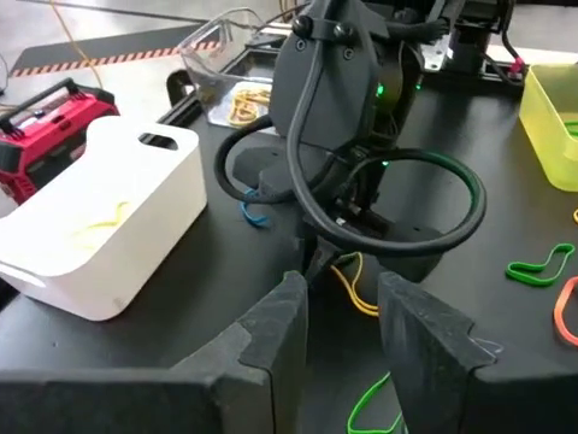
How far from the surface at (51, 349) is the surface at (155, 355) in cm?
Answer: 9.2 centimeters.
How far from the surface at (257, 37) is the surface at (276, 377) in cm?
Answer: 75.5 centimeters.
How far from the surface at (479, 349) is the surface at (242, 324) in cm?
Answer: 4.2 centimeters.
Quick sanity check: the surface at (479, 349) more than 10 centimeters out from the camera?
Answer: No.
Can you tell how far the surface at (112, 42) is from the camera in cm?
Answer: 303.8 centimeters.
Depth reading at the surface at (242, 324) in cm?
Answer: 7.3 centimeters.
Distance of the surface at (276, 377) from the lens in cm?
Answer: 6.1 centimeters.
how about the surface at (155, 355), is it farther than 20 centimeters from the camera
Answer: Yes.
